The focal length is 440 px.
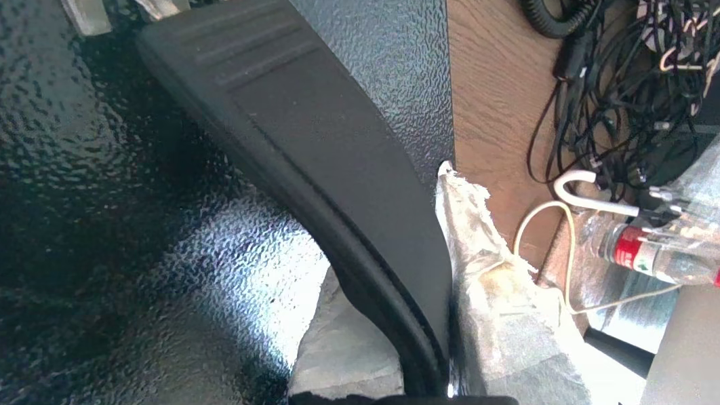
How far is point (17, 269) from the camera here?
0.16 metres

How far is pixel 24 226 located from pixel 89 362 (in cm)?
6.1

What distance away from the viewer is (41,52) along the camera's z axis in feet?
0.47

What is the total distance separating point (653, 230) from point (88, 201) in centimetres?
56.2

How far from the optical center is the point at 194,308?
7.81 inches

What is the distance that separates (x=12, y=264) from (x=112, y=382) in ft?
0.21

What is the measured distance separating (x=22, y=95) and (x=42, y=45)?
0.055 ft

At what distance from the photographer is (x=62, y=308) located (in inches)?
6.60

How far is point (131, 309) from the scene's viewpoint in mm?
184

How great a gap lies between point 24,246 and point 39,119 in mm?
44

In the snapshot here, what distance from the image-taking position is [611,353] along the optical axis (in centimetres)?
75.9

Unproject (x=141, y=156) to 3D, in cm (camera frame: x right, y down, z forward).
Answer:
(-8.1, -1.7, 16.9)

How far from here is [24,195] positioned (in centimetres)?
15.2

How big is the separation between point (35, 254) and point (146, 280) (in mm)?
40

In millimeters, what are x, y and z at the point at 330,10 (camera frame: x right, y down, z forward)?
(-12, -84, 196)

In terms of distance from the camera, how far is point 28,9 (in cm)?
14.0

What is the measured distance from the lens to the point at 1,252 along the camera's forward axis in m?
0.15

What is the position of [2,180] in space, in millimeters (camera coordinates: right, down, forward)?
(-115, -7, 147)
